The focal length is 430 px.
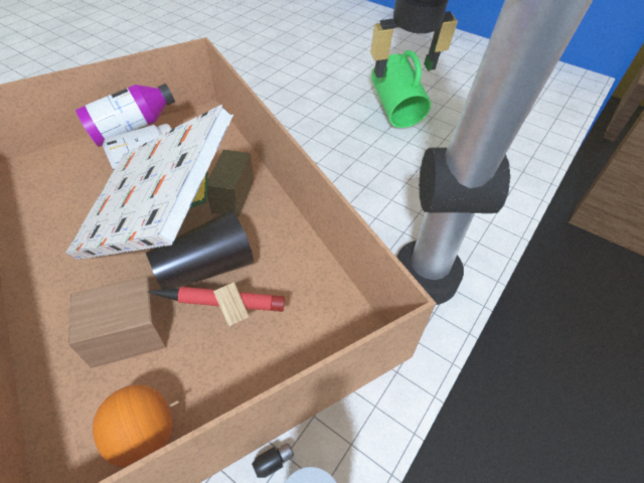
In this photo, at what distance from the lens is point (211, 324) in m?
0.517

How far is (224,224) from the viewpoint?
1.708ft

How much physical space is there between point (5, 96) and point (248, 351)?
52.9 centimetres

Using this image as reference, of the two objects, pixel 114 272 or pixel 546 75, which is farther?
pixel 114 272

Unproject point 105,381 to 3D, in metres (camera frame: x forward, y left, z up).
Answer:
(0.469, 0.237, -0.153)

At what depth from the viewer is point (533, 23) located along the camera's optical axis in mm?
269

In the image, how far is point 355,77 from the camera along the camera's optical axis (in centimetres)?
88.5

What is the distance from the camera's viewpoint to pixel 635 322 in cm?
133.4

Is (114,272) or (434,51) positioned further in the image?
(434,51)

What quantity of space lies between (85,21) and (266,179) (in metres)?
0.712

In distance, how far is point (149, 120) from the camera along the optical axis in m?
0.644

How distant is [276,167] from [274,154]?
2.3cm

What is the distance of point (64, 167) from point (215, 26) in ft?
1.746

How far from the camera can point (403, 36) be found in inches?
39.57

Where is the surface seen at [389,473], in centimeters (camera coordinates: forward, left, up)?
(42.2, -6.7, -22.8)

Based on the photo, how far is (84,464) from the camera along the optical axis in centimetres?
41.8

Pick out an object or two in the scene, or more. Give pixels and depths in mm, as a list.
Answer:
- cup (202, 253): 506 mm
- book (151, 189): 446 mm
- block (230, 182): 594 mm

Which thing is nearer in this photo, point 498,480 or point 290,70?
point 290,70
